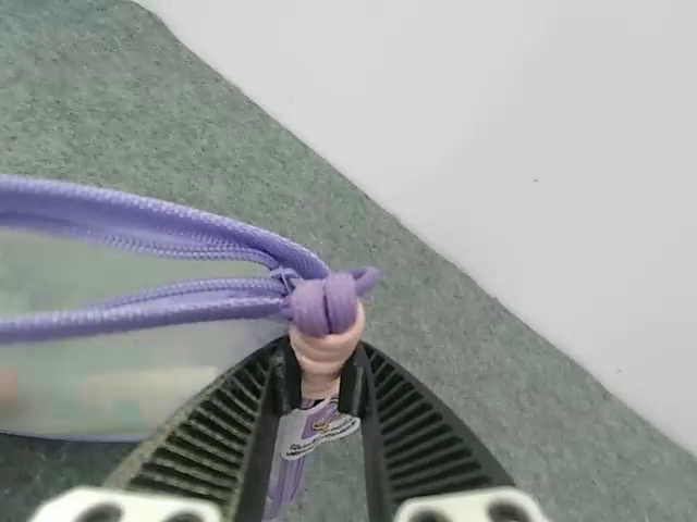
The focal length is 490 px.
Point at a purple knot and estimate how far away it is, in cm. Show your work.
Position in the image: (320, 307)
Opposite edges: (327, 277), (337, 332)
Size in the image = √((337 − 327)² + (332 − 277)²) = 56 px
True size ≈ 1.3 cm
Distance from the camera = focal length × true size / size in the image = 490 × 1.3 / 56 = 11.4 cm
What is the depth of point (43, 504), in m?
0.24
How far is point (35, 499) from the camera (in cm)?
24.3
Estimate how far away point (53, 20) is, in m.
0.44
